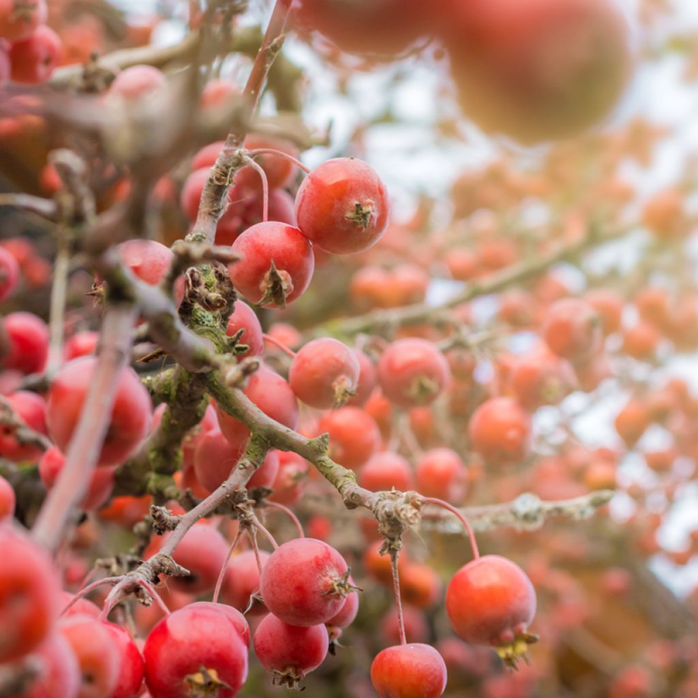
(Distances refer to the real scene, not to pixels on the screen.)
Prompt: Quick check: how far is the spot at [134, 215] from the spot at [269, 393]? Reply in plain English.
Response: Looks like 116 mm.

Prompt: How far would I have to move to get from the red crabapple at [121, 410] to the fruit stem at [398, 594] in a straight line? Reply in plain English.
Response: It comes to 93 mm.

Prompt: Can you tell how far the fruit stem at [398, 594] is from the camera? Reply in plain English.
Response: 284 mm, roughly.

